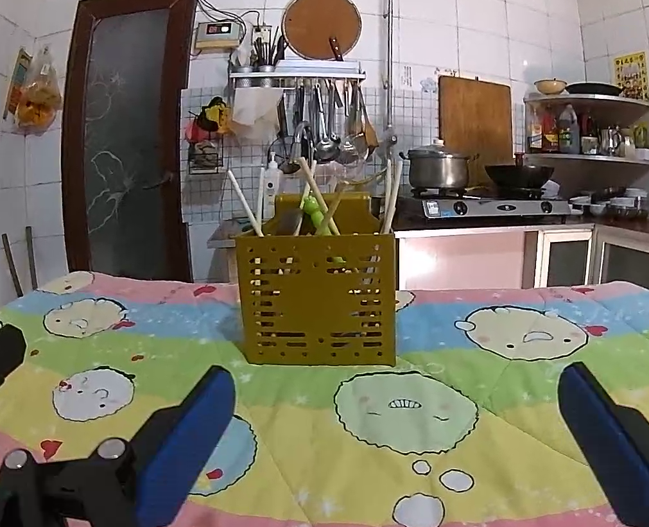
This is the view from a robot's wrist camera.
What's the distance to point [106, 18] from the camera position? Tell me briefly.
Depth: 1.43 meters.
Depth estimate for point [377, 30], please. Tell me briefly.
Somewhere near 1.65 meters.
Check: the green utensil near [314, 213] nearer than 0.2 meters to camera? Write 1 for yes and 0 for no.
0
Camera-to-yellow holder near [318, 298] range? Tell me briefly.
Roughly 0.37 meters.
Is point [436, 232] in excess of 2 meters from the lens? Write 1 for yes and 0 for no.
0
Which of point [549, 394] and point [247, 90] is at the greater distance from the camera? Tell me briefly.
It's point [247, 90].
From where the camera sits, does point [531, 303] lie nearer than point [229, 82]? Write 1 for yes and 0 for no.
1
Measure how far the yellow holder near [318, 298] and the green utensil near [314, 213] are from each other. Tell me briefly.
Estimated: 0.09 meters.
